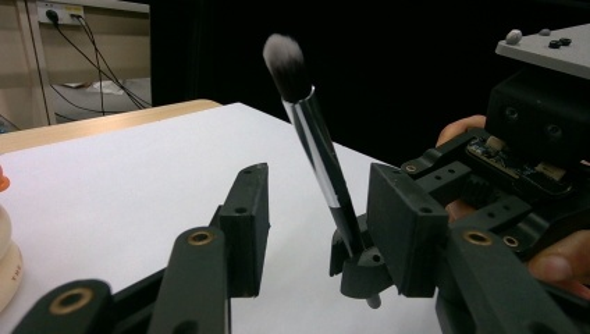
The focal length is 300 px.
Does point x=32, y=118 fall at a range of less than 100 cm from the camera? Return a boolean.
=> False
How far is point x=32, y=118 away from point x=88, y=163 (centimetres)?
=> Approximately 162.8 cm
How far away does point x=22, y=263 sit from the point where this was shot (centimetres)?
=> Approximately 22.5 cm
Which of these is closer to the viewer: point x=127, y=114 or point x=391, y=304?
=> Point x=391, y=304
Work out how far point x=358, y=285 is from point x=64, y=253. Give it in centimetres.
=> Approximately 24.2 cm
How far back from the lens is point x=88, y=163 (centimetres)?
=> Approximately 35.4 cm
